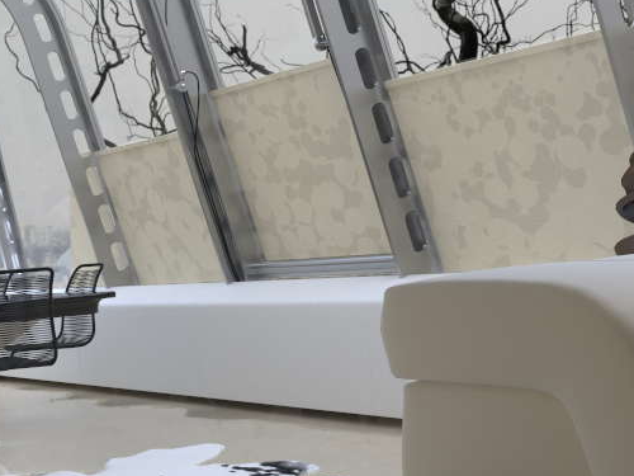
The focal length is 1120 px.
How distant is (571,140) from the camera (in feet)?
16.9

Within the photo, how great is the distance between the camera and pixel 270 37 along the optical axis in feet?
21.1

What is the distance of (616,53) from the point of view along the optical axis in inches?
180

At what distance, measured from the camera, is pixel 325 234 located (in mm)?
6598

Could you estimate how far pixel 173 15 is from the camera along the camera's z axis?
6793mm

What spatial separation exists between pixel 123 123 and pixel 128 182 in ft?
1.39

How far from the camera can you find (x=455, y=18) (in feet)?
17.8

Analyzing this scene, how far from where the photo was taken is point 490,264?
576 cm

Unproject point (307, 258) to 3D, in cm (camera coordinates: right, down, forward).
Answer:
(-6, 12, 673)

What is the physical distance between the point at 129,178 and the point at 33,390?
5.95 ft

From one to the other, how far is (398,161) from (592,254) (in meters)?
1.19

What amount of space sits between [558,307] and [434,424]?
0.35 m

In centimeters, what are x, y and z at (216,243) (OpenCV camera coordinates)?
(-63, 3, 701)

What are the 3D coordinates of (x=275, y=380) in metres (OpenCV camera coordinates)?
(-0.23, 0.79, 6.31)

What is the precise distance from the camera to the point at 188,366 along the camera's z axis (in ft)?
22.9

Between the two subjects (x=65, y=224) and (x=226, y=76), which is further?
(x=65, y=224)

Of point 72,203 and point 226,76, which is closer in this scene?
point 226,76

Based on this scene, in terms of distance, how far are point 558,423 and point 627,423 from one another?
14 cm

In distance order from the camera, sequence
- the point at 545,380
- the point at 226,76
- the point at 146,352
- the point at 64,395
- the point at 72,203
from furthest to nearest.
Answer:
the point at 72,203 > the point at 64,395 > the point at 146,352 > the point at 226,76 > the point at 545,380

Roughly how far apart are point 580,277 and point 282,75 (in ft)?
15.6

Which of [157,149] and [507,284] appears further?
[157,149]

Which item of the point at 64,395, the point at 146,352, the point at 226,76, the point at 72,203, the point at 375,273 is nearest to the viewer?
the point at 375,273

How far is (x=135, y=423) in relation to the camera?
6349 mm
